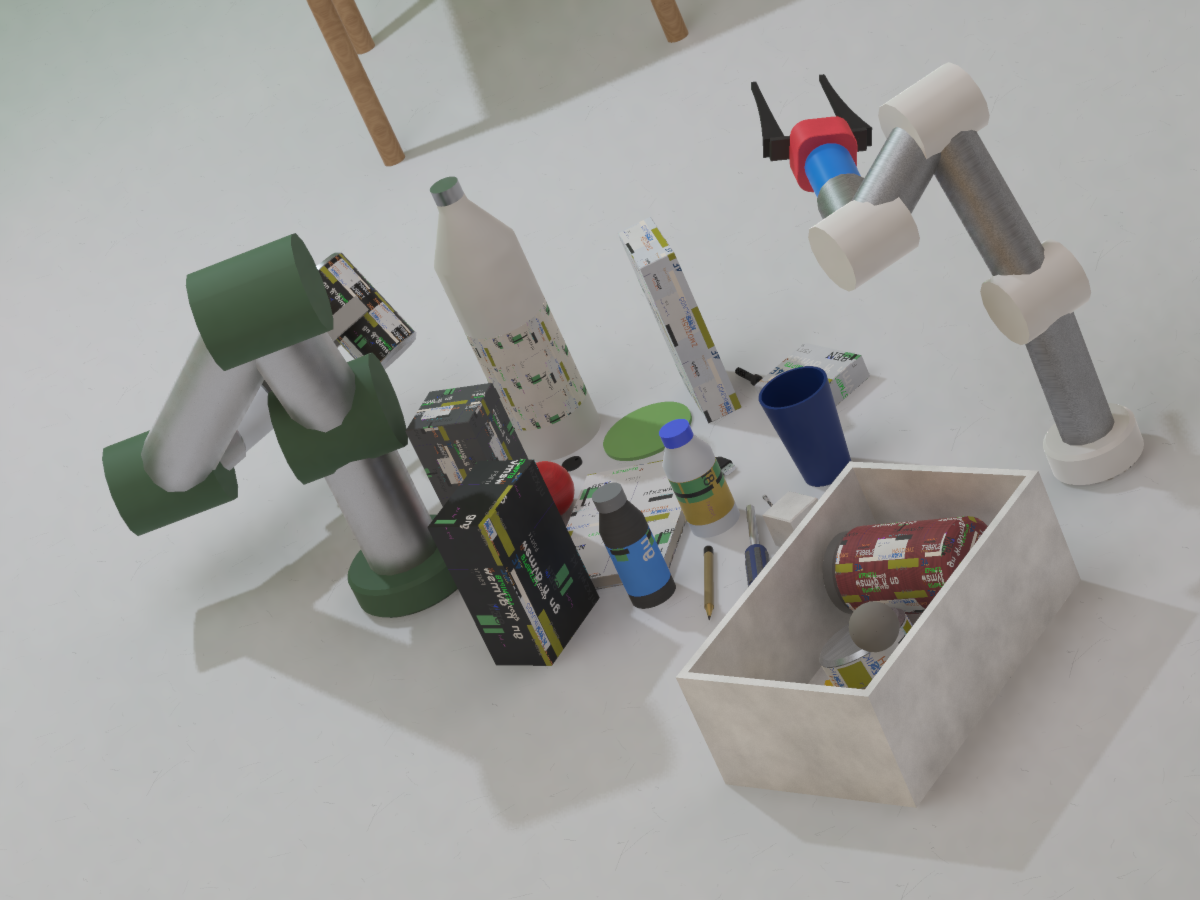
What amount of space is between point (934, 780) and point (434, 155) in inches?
64.02

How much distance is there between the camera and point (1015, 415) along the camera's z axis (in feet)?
11.160

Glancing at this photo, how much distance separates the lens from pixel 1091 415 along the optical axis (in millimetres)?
3234

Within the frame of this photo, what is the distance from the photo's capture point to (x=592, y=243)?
403.8 centimetres

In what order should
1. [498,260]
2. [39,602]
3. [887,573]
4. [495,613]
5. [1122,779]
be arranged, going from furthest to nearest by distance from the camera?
[39,602], [498,260], [495,613], [887,573], [1122,779]

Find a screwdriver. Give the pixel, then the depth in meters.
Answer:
(755, 549), 3.338 meters

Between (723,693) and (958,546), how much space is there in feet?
0.791

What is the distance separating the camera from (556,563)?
3.359 metres

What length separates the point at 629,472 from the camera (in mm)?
3560

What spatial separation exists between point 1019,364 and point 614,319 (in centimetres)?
55.7

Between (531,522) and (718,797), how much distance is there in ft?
1.240

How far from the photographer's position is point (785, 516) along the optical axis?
3.335m

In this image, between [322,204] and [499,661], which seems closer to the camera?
[499,661]

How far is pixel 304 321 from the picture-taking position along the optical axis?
129.56 inches

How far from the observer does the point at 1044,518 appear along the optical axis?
10.145ft

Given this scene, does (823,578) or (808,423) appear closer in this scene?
(823,578)

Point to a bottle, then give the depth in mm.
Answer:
(697,481), 3397 mm

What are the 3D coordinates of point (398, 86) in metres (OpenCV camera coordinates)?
(-0.259, -0.467, 4.618)

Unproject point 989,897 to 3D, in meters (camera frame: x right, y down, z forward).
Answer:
(0.307, 0.352, 2.831)
